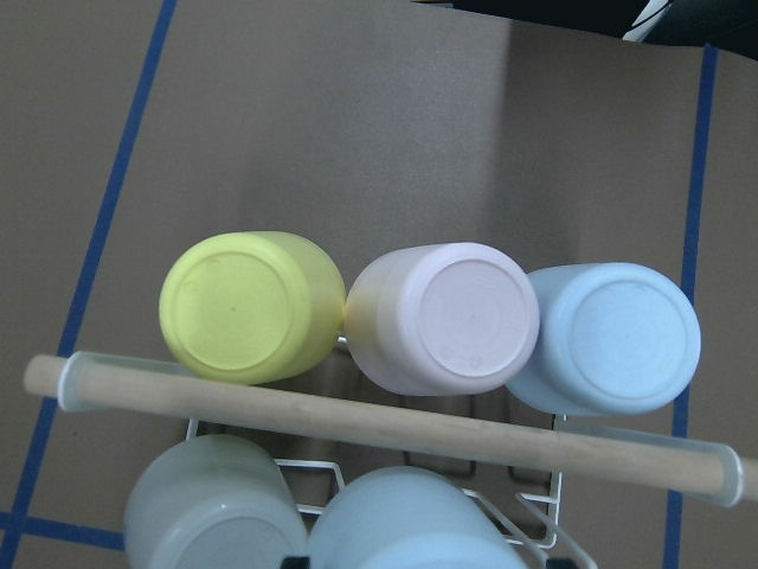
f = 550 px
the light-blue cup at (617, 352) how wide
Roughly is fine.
6cm.
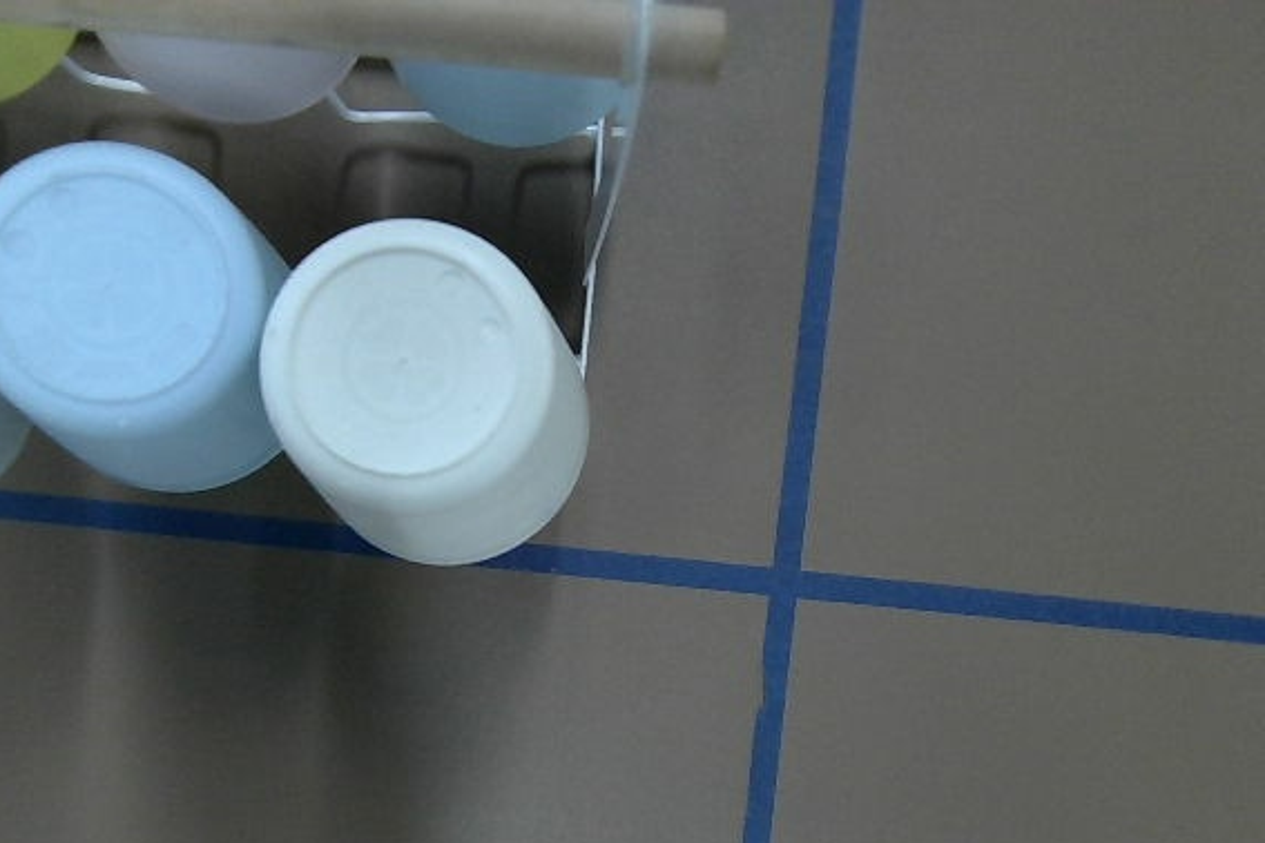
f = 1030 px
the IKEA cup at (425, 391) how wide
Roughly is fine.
6cm.
